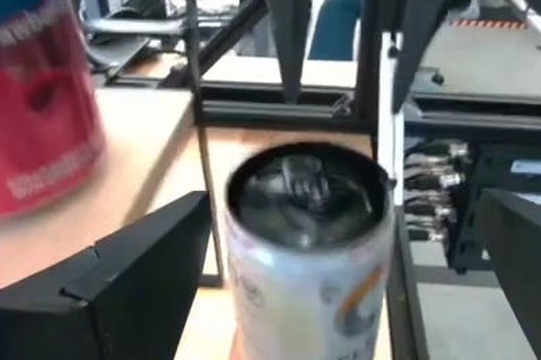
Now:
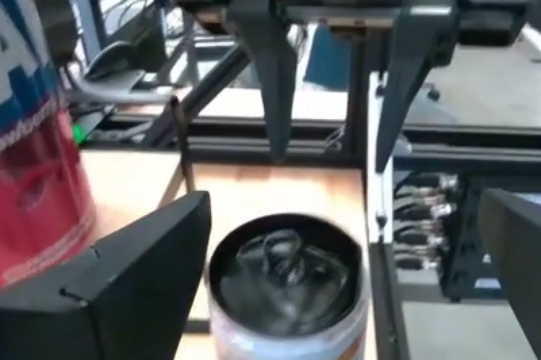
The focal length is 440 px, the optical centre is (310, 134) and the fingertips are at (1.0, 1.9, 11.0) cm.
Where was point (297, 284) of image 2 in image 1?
[319, 205]
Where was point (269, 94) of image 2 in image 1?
[284, 30]
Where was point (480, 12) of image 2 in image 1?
out of view
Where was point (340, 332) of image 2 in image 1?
[363, 254]
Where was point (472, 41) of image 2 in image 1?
out of view
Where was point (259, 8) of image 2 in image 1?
out of view
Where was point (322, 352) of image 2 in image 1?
[344, 272]
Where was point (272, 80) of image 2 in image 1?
[287, 17]
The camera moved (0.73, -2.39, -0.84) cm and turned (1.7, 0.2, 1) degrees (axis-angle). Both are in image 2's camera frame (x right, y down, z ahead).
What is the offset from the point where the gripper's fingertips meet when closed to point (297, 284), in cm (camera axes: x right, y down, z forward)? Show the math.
Match in image 1: (319, 205)
Lens distortion: small
Corrected for the turn = (319, 205) rotated by (-1.7, -0.2, -1) degrees = (319, 218)
Disparity in y = 218 − 284 = -66 px
Pixels from centre = 218 − 134 = 84 px
Depth = (focal length × move down − pixels from centre × move ahead) ÷ disparity = (440 × (-2.39) − 84 × (-0.84)) ÷ (-66) = (-1051.6 − (-70.56)) ÷ (-66) = -981.04 ÷ (-66) = 14.9 cm
Right of the camera = (x − centre x) × depth ÷ focal length = (297 − 310) × 14.9 ÷ 440 = -0.4 cm
Down from the camera = (y − centre y) × depth ÷ focal length = (284 − 134) × 14.9 ÷ 440 = 5.1 cm
Offset = (right, down, depth) − fingertips = (-0.4, 5.1, 14.9) − (1.0, 1.9, 11.0) = (-1.4, 3.2, 3.9) cm
Is that point where the fingertips would close? no
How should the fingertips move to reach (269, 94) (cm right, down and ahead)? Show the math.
Match in image 1: (284, 30)
Lens distortion: small
Corrected for the turn = (284, 30) rotated by (-1.7, -0.2, -1) degrees = (281, 44)
Disparity in y = 44 − 94 = -50 px
Pixels from centre = 44 − 134 = -90 px
Depth = (focal length × move down − pixels from centre × move ahead) ÷ disparity = (440 × (-2.39) − (-90) × (-0.84)) ÷ (-50) = (-1051.6 − 75.6) ÷ (-50) = -1127.2 ÷ (-50) = 22.5 cm
Right of the camera = (x − centre x) × depth ÷ focal length = (269 − 310) × 22.5 ÷ 440 = -2.1 cm
Down from the camera = (y − centre y) × depth ÷ focal length = (94 − 134) × 22.5 ÷ 440 = -2.0 cm
Offset = (right, down, depth) − fingertips = (-2.1, -2.0, 22.5) − (1.0, 1.9, 11.0) = (-3.1, -3.9, 11.5) cm
Is that point where the fingertips would close? no
